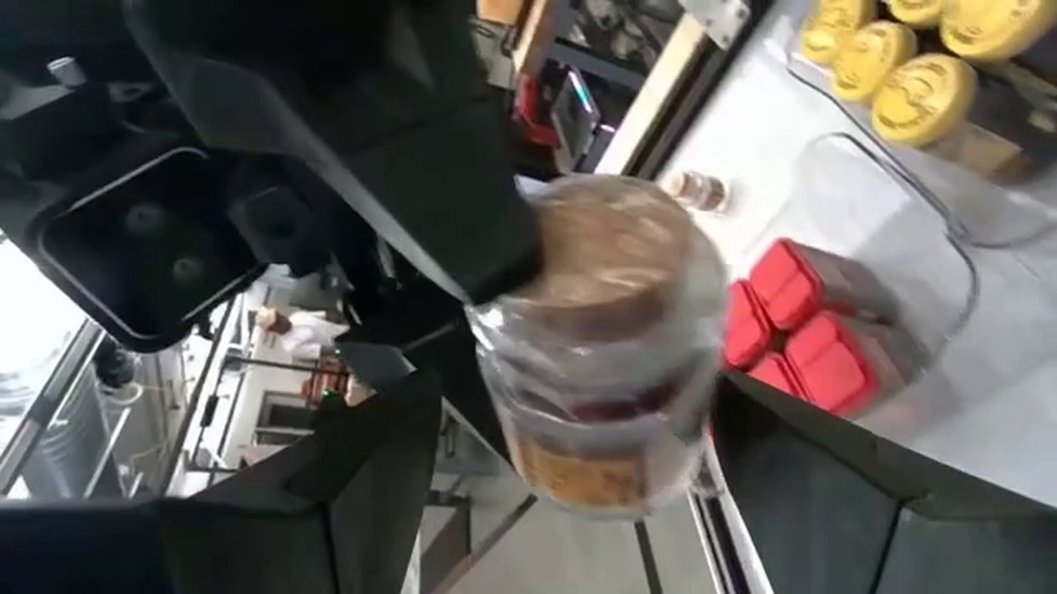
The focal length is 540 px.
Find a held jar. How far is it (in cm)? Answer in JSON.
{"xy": [603, 332], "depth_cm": 7.0}
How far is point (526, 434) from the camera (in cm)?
8.7
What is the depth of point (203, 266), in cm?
14.7
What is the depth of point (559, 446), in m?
0.085
